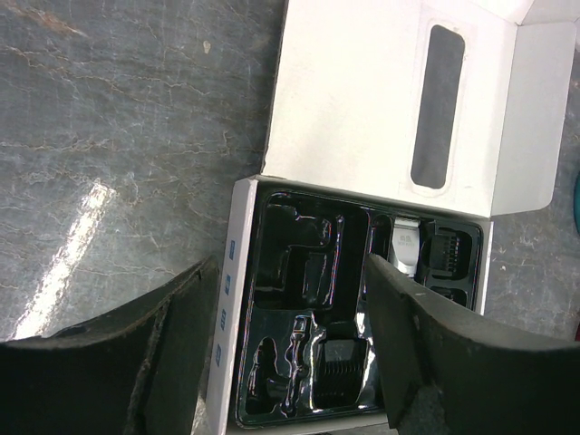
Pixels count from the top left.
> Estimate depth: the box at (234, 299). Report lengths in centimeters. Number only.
27
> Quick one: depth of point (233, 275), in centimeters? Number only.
28
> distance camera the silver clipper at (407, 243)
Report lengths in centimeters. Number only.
35
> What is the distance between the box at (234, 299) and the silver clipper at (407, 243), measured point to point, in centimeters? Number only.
18
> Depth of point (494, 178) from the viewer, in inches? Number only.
15
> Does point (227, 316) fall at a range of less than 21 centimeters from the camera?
nope
